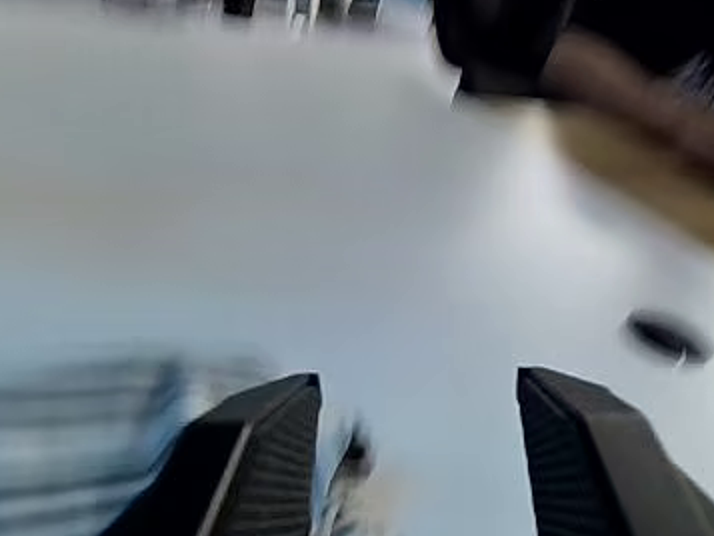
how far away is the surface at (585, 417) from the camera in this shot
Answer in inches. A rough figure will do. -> about 3 in
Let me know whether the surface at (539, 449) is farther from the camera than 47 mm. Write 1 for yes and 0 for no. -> 1
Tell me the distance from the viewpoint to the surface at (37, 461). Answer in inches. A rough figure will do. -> about 8 in
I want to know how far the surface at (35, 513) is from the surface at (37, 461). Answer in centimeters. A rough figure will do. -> about 2 cm
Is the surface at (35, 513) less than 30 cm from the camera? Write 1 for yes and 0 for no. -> 1
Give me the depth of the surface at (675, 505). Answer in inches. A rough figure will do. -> about 2 in
